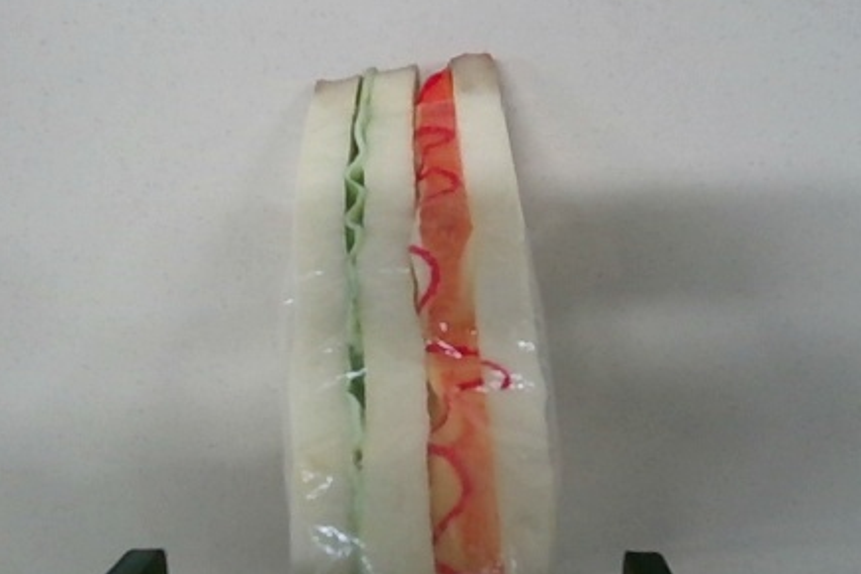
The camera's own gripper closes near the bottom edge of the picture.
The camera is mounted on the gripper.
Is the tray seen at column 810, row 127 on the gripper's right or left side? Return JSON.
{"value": "right"}
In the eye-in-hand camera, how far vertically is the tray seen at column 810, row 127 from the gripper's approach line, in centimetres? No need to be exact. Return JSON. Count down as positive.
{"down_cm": -9}
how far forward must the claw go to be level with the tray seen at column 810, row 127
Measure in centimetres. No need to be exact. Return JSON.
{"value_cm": 5}
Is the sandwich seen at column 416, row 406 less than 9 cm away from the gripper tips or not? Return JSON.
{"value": true}
